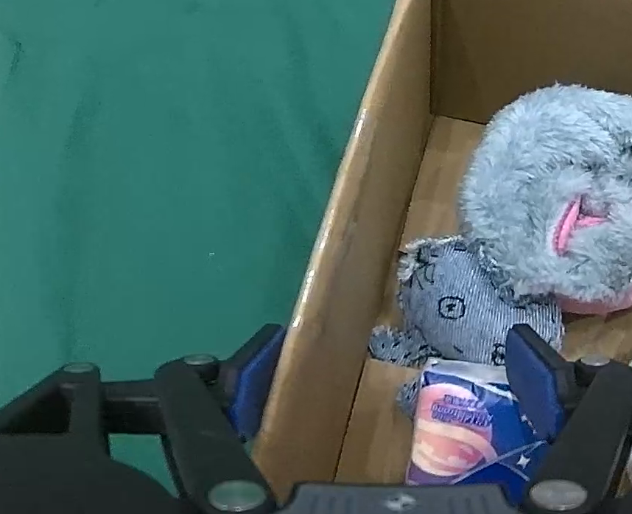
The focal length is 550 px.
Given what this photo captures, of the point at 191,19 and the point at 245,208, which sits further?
the point at 191,19

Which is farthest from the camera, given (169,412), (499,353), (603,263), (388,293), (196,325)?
(196,325)

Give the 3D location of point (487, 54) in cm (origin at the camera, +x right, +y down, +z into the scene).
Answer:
(6.3, -7.6, 18.8)

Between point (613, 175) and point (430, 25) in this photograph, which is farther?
point (430, 25)

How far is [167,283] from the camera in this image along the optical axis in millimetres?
259

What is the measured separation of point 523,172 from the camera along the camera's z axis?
0.504 ft

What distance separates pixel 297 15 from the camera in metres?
0.307

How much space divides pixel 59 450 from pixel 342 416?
0.407 ft

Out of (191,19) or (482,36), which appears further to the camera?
(191,19)

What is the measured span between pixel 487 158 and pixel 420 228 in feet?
0.201

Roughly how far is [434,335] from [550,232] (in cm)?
5.2

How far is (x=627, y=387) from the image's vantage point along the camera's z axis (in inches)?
3.26

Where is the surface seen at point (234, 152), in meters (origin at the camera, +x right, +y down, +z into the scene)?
(-0.043, -0.053, 0.278)

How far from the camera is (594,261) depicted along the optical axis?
0.143m

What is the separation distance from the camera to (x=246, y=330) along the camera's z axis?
0.240 meters

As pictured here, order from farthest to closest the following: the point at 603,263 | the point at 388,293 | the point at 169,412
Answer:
1. the point at 388,293
2. the point at 603,263
3. the point at 169,412

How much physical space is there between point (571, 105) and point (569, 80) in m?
0.038

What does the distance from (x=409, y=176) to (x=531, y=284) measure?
7.4 cm

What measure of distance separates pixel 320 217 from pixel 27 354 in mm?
175

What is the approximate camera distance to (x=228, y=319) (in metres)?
0.244

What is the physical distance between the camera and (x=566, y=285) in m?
0.145

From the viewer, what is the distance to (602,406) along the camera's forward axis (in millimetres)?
77

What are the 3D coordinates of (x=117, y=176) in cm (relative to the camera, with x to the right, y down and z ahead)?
(-11.3, -4.3, 29.3)
